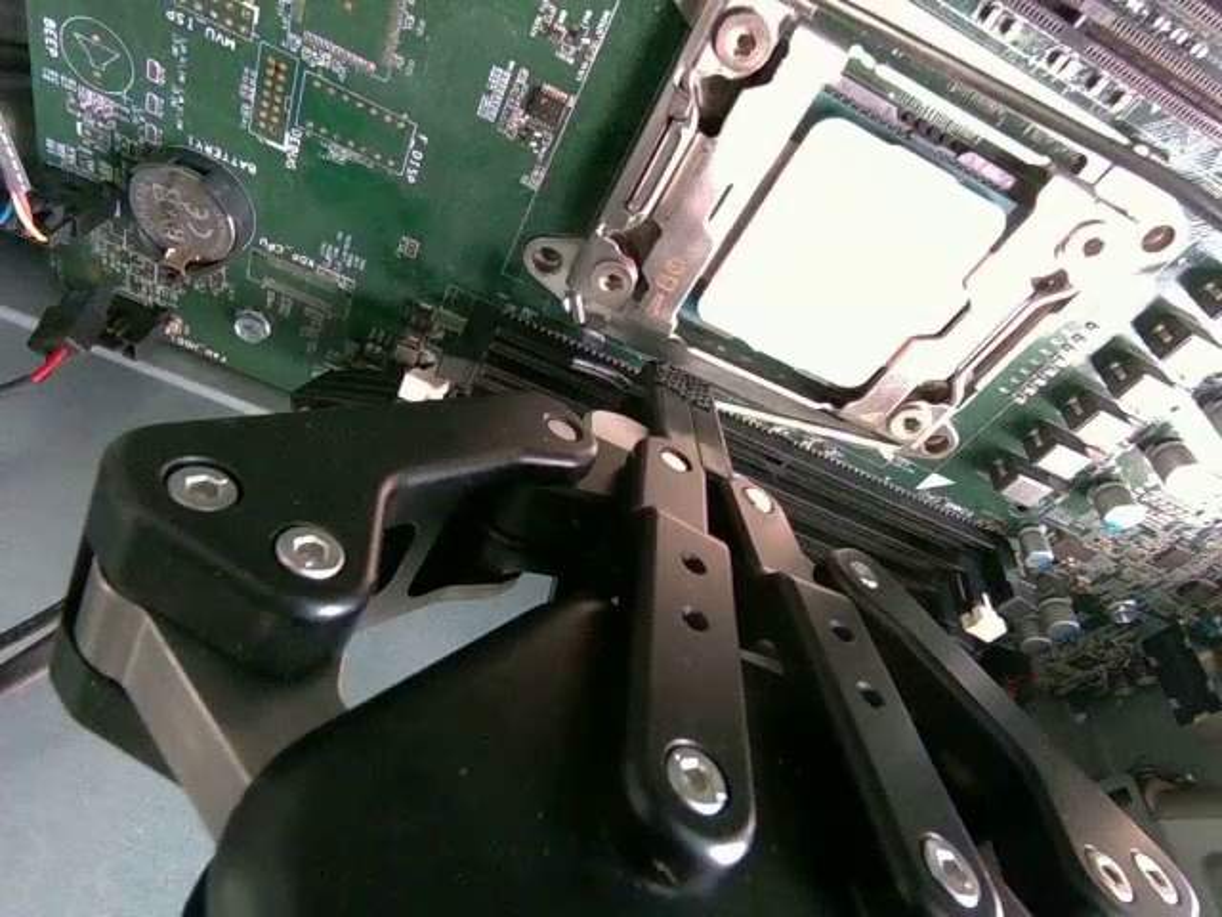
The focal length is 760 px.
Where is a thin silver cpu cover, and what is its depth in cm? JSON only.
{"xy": [850, 262], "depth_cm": 13.2}
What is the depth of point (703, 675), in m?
0.074
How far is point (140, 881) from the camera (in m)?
0.111
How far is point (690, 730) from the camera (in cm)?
6.7
